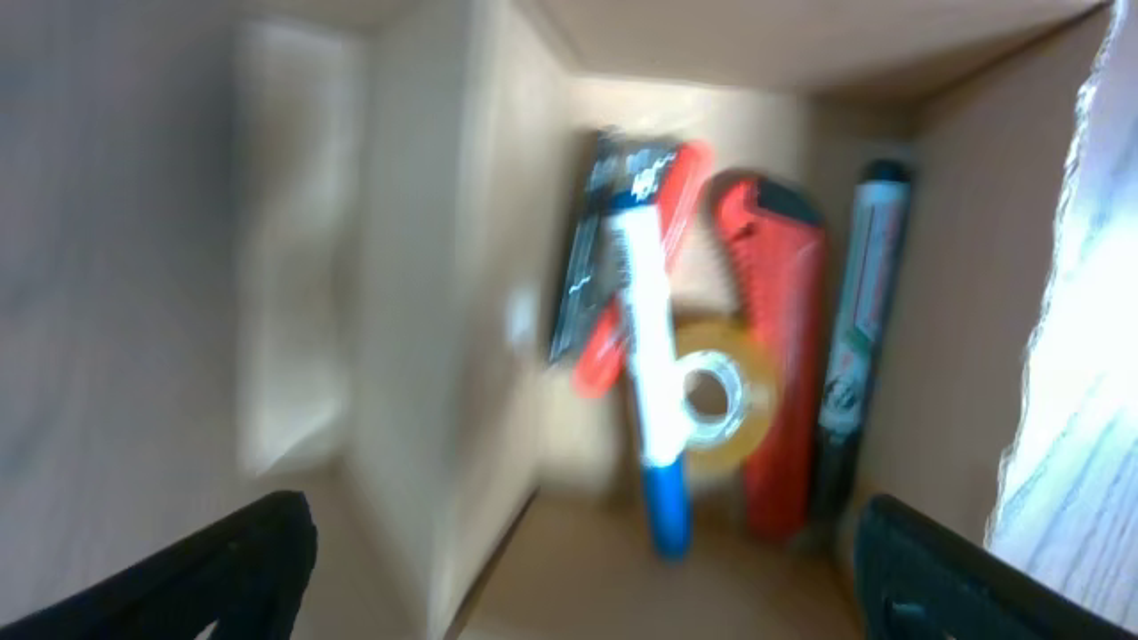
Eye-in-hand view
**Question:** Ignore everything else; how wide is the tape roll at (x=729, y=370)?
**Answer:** Looks like 3.6 centimetres.

